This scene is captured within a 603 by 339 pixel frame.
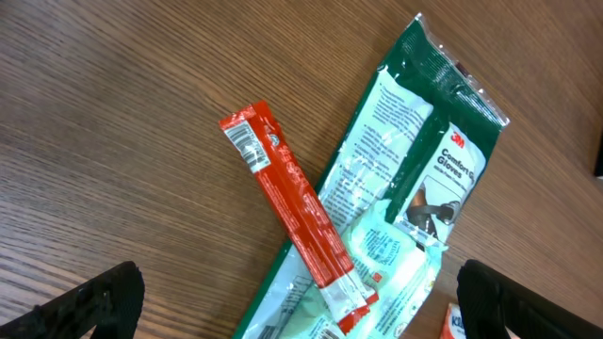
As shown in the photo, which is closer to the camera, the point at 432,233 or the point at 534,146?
the point at 432,233

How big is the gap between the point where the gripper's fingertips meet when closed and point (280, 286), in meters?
0.112

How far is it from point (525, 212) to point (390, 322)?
0.672 ft

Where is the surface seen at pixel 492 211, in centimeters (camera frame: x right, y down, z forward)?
(18.2, 4.0, 29.1)

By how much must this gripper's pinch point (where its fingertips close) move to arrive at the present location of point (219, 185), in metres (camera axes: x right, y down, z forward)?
(-0.052, -0.024, 0.099)

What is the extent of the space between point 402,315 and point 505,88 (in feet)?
0.729

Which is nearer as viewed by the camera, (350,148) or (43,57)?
(43,57)

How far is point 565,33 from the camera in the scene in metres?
0.301

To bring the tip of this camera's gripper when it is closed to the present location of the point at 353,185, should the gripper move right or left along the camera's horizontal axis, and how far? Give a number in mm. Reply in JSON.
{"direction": "right", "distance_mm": 37}

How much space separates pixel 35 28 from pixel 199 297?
0.174 meters

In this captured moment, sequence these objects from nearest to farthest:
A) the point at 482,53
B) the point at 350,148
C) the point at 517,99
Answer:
1. the point at 350,148
2. the point at 482,53
3. the point at 517,99

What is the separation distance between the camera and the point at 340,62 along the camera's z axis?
215mm

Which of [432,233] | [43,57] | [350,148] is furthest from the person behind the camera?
[432,233]

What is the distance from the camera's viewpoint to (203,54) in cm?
18.2

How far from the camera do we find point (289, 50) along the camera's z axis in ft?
0.660

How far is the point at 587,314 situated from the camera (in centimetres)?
37.3

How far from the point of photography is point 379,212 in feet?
0.685

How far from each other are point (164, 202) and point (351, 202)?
12.3 centimetres

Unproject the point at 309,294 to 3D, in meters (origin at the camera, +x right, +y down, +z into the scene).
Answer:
(0.005, 0.082, 0.200)

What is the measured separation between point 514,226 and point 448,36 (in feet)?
0.656

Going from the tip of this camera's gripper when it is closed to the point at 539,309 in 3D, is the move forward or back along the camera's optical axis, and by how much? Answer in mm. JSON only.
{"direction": "back", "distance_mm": 31}

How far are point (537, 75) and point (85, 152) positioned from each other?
37.8 centimetres

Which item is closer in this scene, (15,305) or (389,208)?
(15,305)

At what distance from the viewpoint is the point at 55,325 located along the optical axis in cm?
6.0

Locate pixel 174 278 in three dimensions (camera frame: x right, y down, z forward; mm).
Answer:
(-80, 68, 191)

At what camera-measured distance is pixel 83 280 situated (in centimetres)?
17.3

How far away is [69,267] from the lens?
0.557ft
